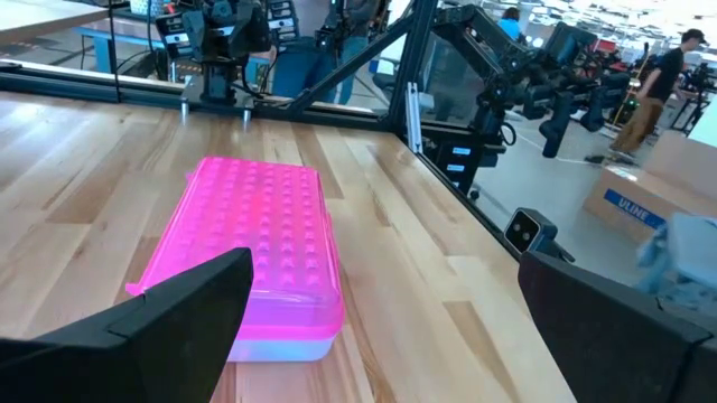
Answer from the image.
Query: Which is farther out, the surface at (x=495, y=185) or the surface at (x=139, y=265)?
Result: The surface at (x=495, y=185)
Query: The surface at (x=635, y=315) from the surface at (x=694, y=146), distance?
Result: 387.2 cm
Query: More than 12 cm between the camera and the surface at (x=646, y=312)?
Result: No
Query: Give the depth of the surface at (x=635, y=315) relative to the camera.
Result: 6.8 cm
Query: depth from camera for the surface at (x=694, y=146)
Result: 287.9 cm
Query: distance from camera to the surface at (x=177, y=179)?
Result: 43.7 cm
